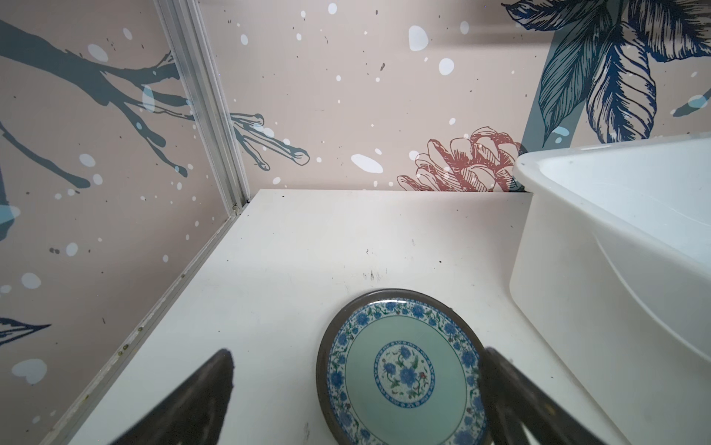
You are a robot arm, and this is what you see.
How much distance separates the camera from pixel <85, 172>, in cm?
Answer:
approx. 26.5 centimeters
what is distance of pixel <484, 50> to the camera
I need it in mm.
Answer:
approx. 388 millimeters
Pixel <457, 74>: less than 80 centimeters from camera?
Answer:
yes
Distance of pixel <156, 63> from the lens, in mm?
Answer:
approx. 348 millimeters
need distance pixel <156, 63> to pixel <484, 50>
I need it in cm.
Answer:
approx. 48.1 centimeters
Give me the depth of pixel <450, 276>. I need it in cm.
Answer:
approx. 31.7 centimeters
